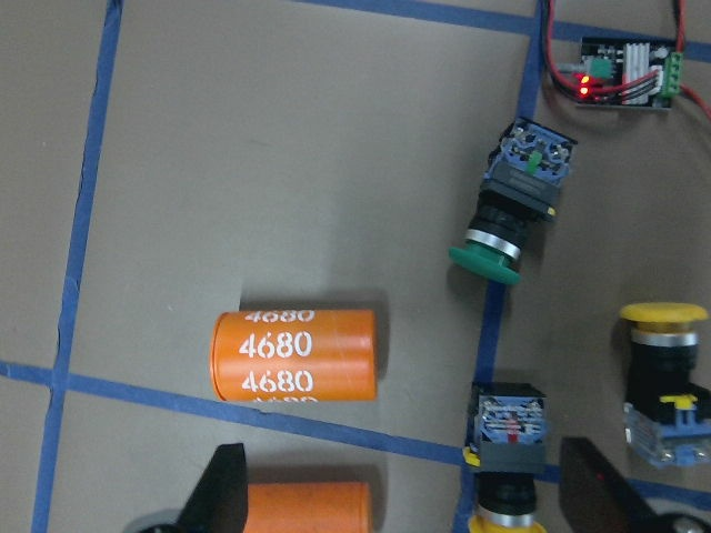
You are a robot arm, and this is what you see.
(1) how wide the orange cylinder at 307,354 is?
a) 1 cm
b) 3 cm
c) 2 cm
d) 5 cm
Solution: d) 5 cm
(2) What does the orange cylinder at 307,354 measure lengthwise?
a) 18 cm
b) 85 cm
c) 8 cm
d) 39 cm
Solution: c) 8 cm
